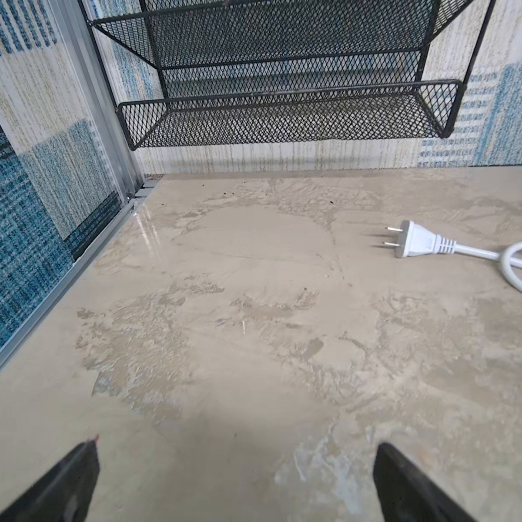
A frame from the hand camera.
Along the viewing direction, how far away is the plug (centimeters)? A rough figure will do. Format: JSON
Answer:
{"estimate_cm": 29}
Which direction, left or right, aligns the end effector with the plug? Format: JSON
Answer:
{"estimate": "right"}
